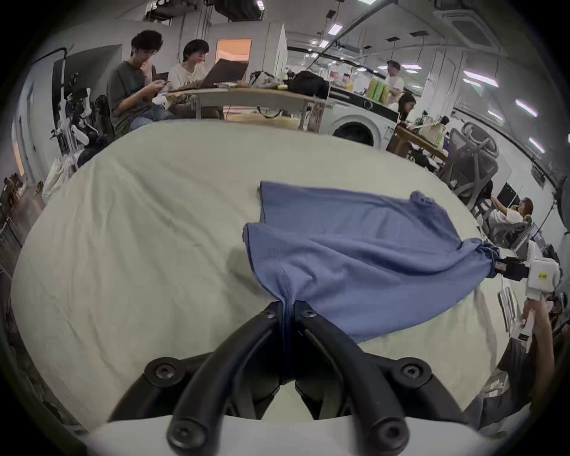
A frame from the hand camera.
* **point 357,328 depth from viewpoint:** 158 millimetres
* **point 398,154 depth from viewpoint:** 1154 millimetres
* **point 229,278 depth from viewpoint:** 198 millimetres
* **point 360,202 depth from viewpoint:** 331 millimetres
* **point 380,273 depth from viewpoint:** 207 millimetres
* **point 322,180 depth from viewpoint:** 404 millimetres
* **point 416,159 depth (from camera):** 3045 millimetres
